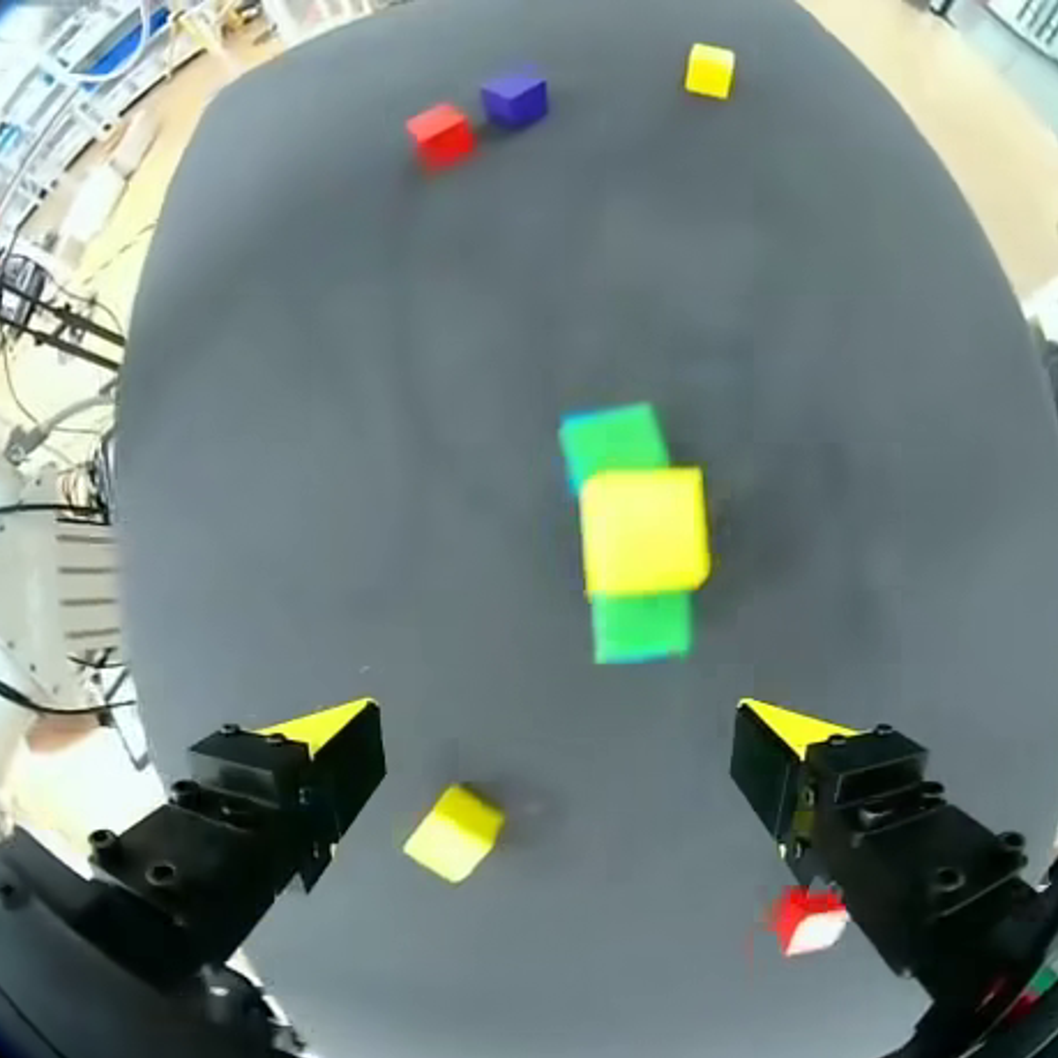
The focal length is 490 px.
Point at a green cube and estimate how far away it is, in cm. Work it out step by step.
Pixel: (602, 439)
Edges: (566, 456), (659, 429)
Span in pixels = √((659 − 566)² + (456 − 429)²) = 97 px
True span ≈ 3.2 cm
Depth = focal length × true span ÷ span in pixels = 490 × 3.2 ÷ 97 = 16.2 cm
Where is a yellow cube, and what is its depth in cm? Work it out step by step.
Pixel: (644, 519)
Edges: (642, 472), (648, 594)
Span in pixels = √((648 − 642)² + (594 − 472)²) = 122 px
True span ≈ 3.2 cm
Depth = focal length × true span ÷ span in pixels = 490 × 3.2 ÷ 122 = 12.9 cm
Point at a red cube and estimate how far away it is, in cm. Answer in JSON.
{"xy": [439, 132], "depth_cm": 20.3}
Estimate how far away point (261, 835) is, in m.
0.049
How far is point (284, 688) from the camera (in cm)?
22.2
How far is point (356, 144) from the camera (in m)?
0.239
